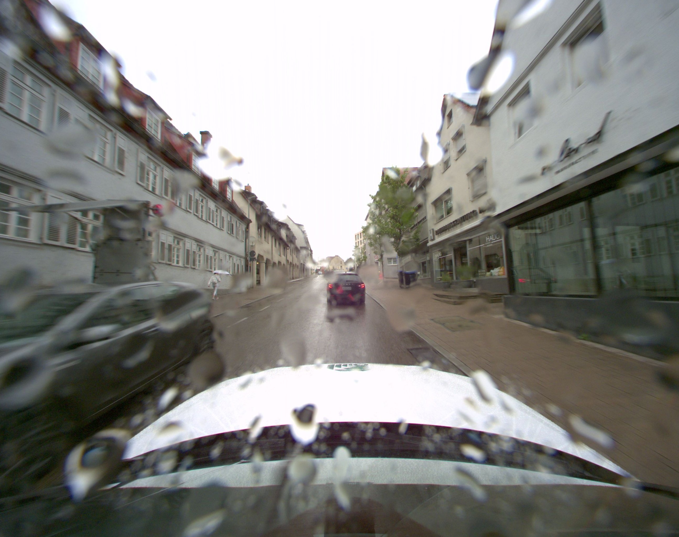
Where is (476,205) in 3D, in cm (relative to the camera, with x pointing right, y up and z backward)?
(647, 297, -1244)

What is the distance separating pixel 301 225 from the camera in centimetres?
6431

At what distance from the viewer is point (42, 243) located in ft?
22.0

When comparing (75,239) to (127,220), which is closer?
(127,220)

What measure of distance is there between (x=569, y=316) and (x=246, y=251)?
69.9 feet

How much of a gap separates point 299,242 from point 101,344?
2359 inches

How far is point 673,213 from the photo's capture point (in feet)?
23.1

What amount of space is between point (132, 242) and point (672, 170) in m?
11.2

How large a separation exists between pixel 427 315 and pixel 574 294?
361 cm

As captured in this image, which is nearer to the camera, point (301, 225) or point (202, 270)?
point (202, 270)

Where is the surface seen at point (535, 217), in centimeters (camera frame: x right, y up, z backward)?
(448, 115, -595)

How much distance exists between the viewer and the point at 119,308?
2806 mm

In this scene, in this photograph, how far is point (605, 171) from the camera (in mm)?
4023

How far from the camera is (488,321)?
254 inches

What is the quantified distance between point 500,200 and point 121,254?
33.0 feet

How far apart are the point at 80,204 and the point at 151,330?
7.80 metres

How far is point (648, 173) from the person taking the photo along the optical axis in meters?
3.70

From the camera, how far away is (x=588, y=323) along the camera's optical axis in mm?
4576

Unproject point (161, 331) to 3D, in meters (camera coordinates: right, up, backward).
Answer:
(-2.31, -0.80, -3.21)

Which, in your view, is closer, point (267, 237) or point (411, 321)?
point (411, 321)

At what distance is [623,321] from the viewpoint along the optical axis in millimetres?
3999

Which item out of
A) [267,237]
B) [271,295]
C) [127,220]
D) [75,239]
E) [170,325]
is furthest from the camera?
[267,237]

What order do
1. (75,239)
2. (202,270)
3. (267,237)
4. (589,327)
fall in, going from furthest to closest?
(267,237) > (202,270) > (75,239) > (589,327)
